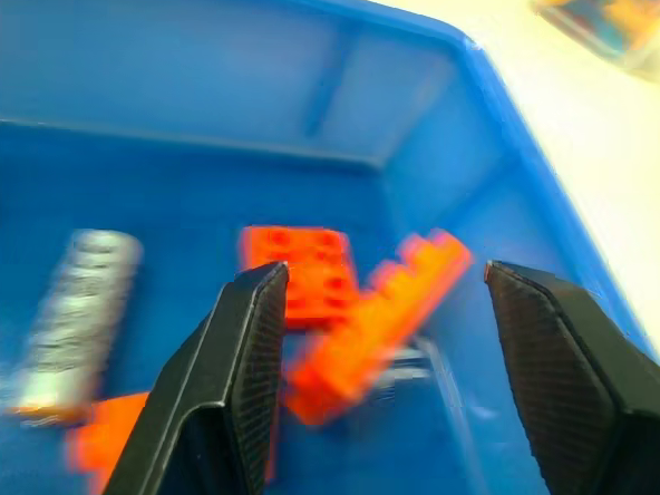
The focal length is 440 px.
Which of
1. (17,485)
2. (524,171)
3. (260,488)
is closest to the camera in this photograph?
(260,488)

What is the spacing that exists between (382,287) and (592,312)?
69mm

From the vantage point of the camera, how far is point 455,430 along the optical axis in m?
0.142

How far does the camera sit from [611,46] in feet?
1.136

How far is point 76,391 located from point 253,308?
0.065 meters

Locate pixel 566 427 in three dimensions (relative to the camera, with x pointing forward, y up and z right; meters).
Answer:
(0.068, -0.028, 0.036)

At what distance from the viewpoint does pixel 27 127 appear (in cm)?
14.5

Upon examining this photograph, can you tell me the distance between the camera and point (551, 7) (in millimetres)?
351

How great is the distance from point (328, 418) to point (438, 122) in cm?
11.3

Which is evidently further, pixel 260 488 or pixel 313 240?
pixel 313 240

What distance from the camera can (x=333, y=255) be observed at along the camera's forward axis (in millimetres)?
148

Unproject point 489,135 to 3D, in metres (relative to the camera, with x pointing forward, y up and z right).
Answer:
(0.146, 0.037, 0.053)

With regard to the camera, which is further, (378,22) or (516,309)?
(378,22)

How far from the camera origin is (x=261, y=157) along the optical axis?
7.00 inches

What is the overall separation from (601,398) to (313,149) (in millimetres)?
146

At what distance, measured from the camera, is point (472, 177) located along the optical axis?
5.94 inches

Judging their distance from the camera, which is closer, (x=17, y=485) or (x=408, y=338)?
(x=17, y=485)

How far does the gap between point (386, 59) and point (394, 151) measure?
0.144 feet

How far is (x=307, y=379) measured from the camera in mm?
123

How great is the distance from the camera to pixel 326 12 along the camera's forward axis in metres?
0.136

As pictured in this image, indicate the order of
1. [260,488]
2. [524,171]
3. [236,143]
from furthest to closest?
1. [236,143]
2. [524,171]
3. [260,488]

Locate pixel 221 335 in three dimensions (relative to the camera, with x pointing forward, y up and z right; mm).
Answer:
(68, -14, -17)

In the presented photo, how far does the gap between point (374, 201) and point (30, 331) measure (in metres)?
0.132
